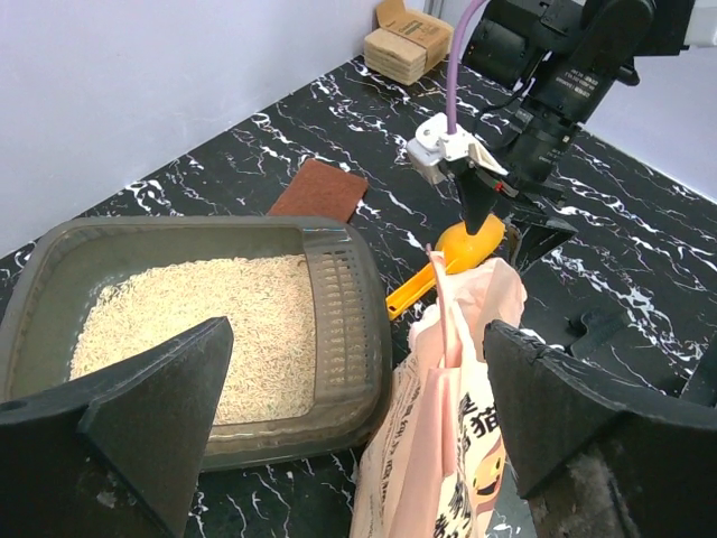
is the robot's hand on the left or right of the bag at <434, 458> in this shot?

left

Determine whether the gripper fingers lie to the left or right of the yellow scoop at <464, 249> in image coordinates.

left

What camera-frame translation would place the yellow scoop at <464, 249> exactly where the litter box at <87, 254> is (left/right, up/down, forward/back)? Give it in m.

0.422 meters left, 0.010 meters down, 0.080 meters back

